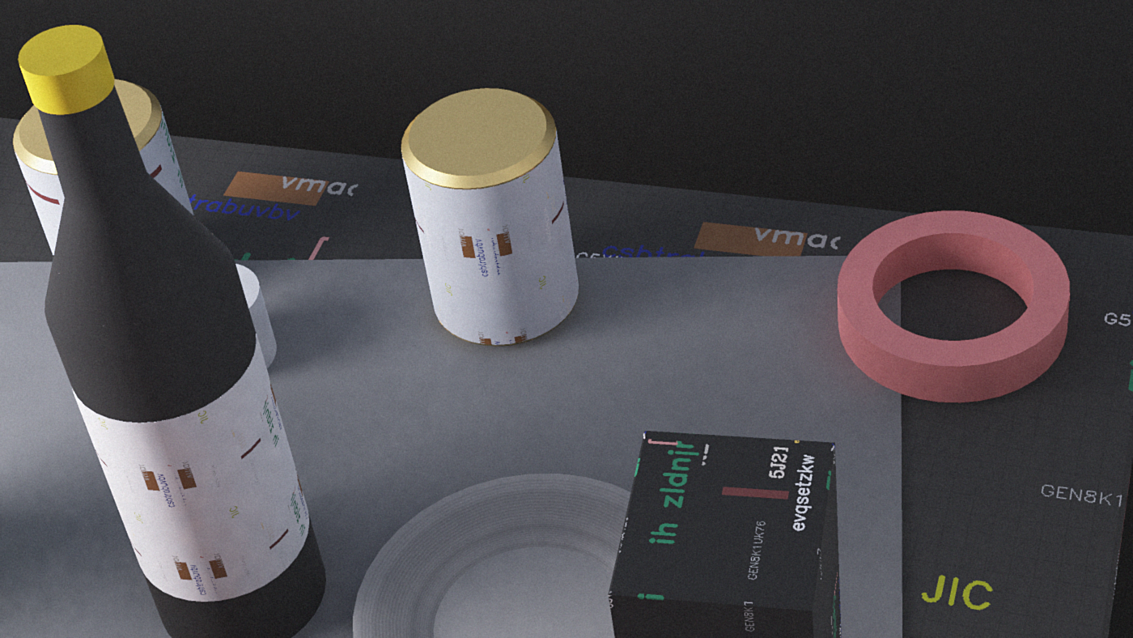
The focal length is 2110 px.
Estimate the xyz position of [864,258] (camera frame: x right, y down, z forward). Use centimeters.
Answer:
(14.6, -2.9, 102.9)

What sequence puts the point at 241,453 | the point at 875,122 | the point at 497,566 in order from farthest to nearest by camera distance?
the point at 875,122, the point at 497,566, the point at 241,453

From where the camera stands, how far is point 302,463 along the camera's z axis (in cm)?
100.4

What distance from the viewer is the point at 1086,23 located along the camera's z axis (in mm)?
1293

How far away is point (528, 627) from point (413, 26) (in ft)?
2.10

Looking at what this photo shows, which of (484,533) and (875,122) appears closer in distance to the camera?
(484,533)

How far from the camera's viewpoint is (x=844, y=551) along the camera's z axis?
928 millimetres

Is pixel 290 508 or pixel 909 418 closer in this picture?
pixel 290 508

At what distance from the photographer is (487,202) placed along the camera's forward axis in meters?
0.98

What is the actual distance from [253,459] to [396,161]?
1.126 ft

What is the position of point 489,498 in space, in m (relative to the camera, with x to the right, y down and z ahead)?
(-0.035, 0.081, 0.955)

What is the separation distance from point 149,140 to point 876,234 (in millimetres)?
359

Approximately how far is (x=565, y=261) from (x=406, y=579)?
19.0 cm

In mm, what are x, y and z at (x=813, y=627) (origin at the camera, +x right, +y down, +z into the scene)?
(78, 98, 669)

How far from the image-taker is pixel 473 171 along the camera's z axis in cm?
97.5

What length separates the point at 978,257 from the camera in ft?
3.42

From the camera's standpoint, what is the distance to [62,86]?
29.02 inches

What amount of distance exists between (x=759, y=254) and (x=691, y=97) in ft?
1.19

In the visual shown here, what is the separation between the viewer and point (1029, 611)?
896mm

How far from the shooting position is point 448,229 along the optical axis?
99.5cm

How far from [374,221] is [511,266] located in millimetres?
149

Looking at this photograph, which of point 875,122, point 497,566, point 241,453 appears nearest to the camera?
point 241,453

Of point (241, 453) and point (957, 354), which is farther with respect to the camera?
point (957, 354)
